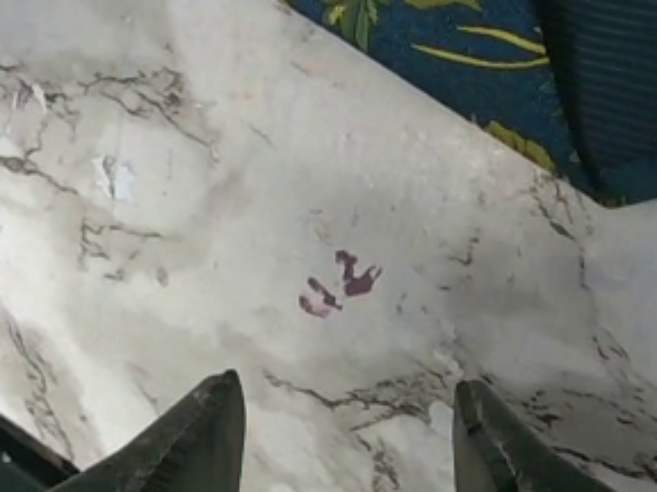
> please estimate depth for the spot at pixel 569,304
Looks like 155 millimeters.
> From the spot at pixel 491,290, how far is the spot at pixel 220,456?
approx 60 millimeters
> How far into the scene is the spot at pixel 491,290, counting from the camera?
Estimated at 163 millimeters.
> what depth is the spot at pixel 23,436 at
Roughly 265 millimeters from the viewpoint.
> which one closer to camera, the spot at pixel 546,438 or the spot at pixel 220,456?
Going with the spot at pixel 220,456.
